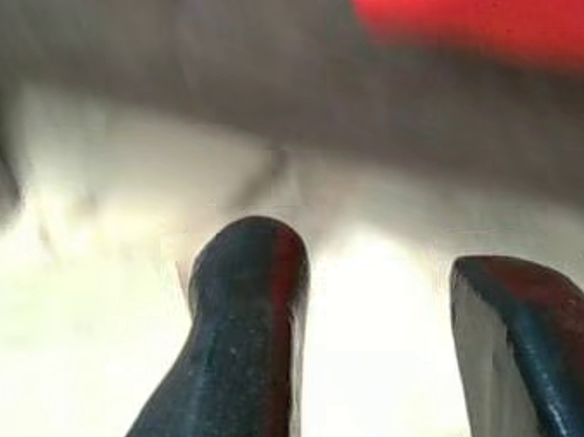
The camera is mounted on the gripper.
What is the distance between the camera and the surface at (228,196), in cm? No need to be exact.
79 cm
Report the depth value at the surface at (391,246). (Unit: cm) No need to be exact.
71 cm
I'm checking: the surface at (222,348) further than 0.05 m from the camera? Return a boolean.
true
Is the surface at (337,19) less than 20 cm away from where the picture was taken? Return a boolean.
false
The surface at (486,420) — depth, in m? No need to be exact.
0.08 m
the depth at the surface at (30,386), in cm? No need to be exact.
84 cm
